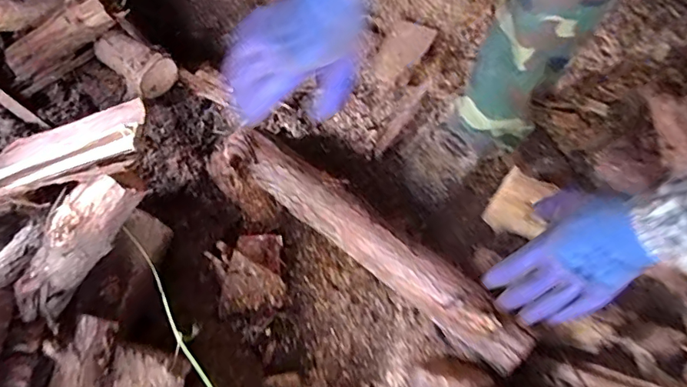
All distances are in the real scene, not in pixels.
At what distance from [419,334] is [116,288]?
43.1 cm

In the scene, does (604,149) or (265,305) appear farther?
(604,149)

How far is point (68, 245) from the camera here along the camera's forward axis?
22.51 inches

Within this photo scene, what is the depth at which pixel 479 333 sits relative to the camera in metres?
0.64

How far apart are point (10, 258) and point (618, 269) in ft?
2.47

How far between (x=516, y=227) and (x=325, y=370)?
1.165 ft

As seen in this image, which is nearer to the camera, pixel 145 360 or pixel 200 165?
pixel 145 360

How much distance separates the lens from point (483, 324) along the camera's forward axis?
0.63 m

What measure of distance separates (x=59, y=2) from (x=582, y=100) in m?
0.94

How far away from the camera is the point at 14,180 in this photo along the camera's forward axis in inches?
23.03

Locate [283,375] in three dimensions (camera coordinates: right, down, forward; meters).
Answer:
(-0.087, 0.261, 0.703)

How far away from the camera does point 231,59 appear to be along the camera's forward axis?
484 millimetres

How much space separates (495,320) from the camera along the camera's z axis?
24.74 inches

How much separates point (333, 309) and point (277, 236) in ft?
0.46

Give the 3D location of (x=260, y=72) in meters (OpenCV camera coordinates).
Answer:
(-0.081, -0.115, 0.476)

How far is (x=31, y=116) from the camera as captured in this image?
81.9 cm

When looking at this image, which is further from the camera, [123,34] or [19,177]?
[123,34]

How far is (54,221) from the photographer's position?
58.0 cm

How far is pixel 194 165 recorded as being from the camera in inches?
32.38

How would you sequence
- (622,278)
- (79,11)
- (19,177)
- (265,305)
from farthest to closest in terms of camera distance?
(79,11) → (265,305) → (19,177) → (622,278)

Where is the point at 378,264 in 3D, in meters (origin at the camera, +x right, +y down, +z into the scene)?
(0.046, 0.098, 0.692)

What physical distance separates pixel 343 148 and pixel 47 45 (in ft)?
1.78

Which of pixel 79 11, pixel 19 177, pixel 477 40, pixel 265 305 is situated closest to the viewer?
pixel 19 177
